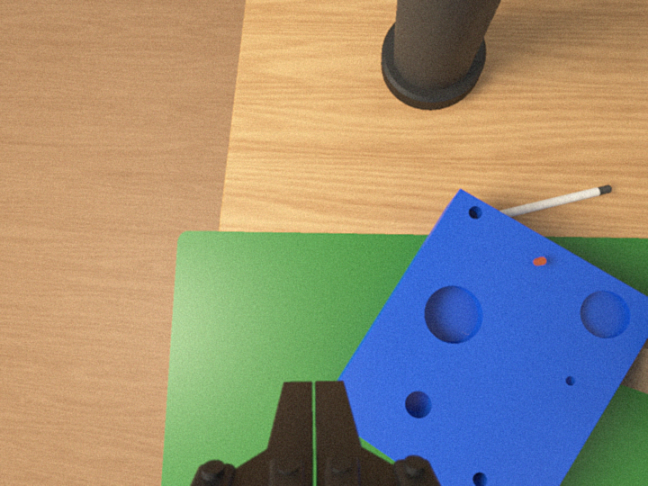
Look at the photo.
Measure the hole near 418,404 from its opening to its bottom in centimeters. 2.1 centimetres
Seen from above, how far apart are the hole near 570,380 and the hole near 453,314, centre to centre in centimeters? 8.8 centimetres
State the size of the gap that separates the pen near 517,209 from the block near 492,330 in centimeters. 0.6 centimetres
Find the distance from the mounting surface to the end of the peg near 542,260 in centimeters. 1.0 centimetres
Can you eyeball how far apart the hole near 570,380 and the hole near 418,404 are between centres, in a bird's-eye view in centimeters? 10.3 centimetres
